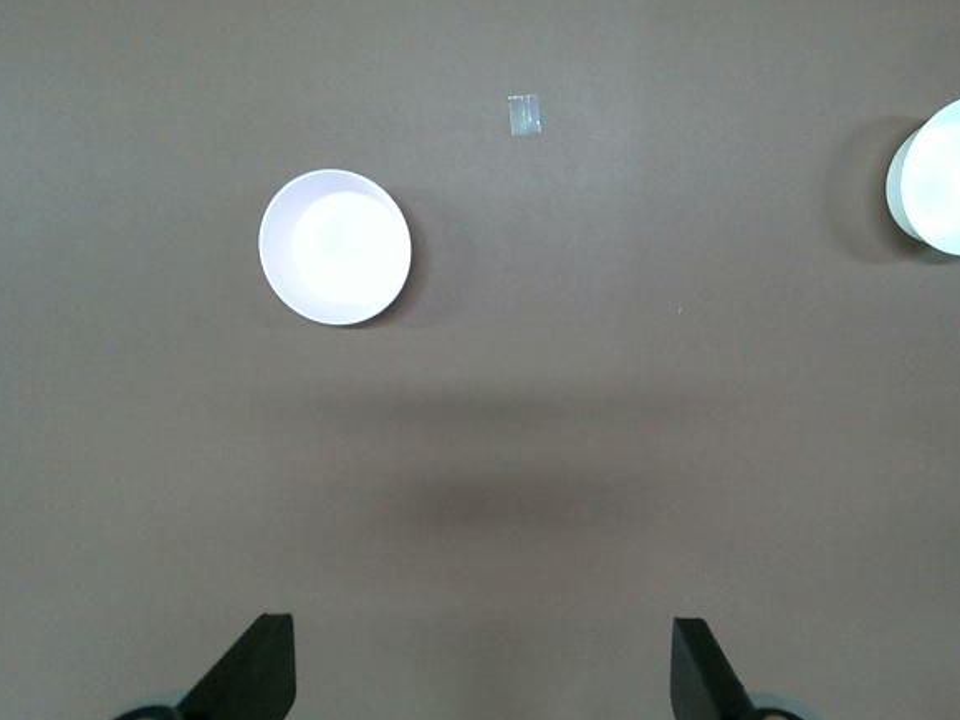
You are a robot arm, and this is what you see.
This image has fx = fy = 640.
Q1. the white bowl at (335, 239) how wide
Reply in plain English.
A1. Roughly 11.9 centimetres.

